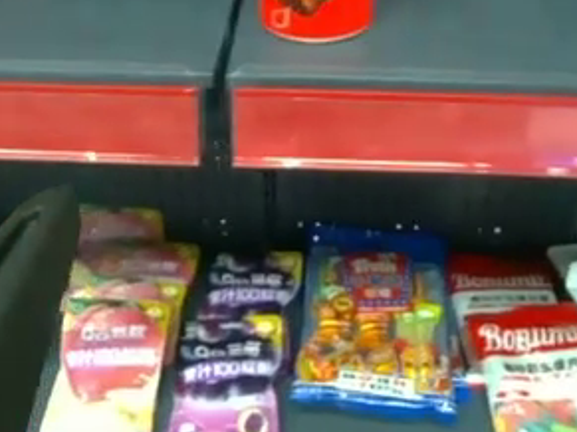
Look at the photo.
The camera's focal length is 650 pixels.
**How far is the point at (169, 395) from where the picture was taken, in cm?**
65.2 cm

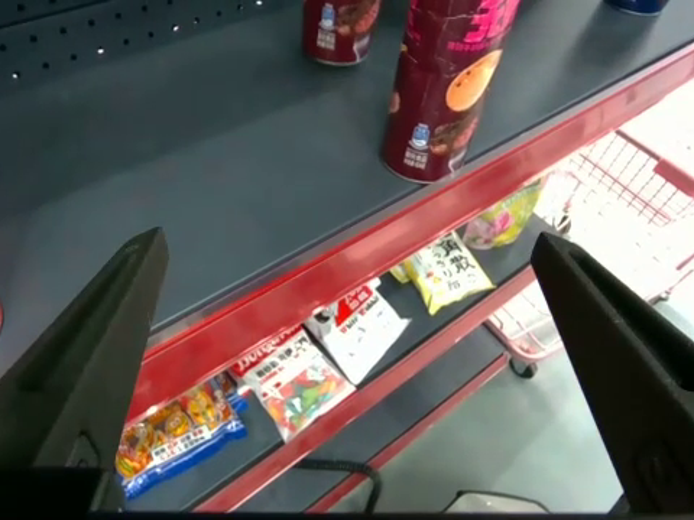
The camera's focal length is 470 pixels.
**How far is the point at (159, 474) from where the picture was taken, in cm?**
57.8 cm

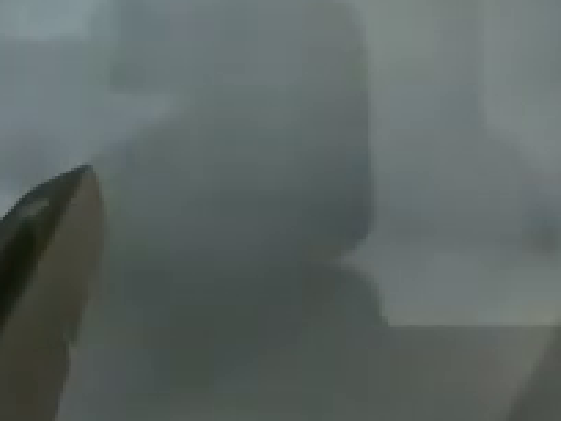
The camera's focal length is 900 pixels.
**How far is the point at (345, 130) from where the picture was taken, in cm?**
15.9 cm

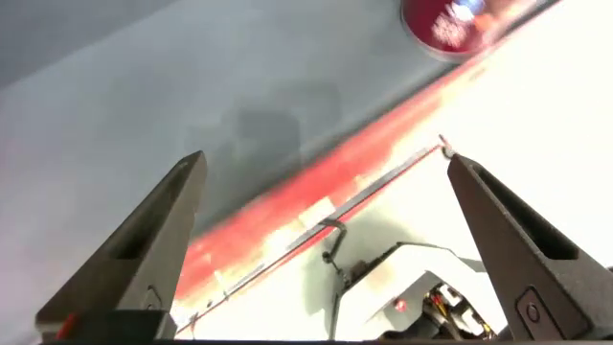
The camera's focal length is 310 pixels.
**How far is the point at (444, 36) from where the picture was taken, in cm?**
19.8 cm

